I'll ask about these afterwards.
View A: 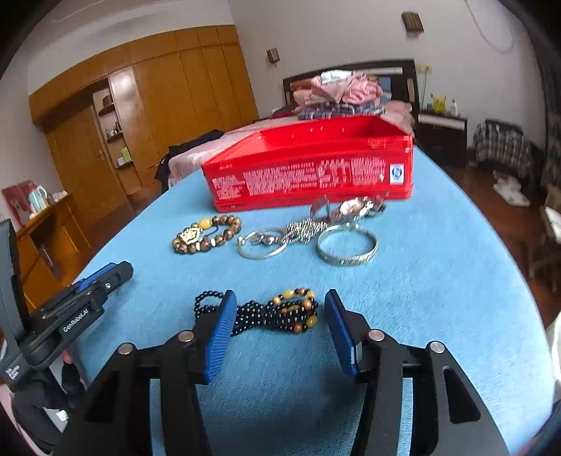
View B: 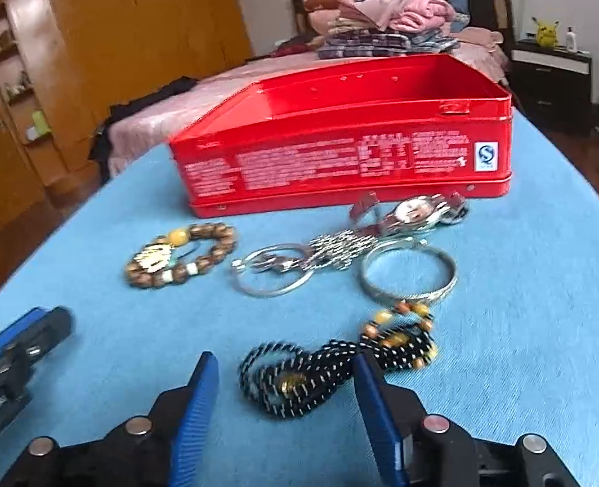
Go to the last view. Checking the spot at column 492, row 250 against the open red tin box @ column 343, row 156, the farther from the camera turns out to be the open red tin box @ column 343, row 156.
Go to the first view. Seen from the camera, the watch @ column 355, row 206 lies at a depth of 19 cm.
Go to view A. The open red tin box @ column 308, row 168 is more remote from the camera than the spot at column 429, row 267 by 8 cm.
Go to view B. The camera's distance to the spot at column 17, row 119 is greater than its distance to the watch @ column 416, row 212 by 203 cm.
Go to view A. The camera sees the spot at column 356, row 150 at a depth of 19 cm.
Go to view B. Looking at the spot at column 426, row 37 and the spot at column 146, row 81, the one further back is the spot at column 146, row 81.
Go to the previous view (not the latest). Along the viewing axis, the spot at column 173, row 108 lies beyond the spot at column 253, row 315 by 236 cm.
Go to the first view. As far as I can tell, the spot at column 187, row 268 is 19 cm from the camera.
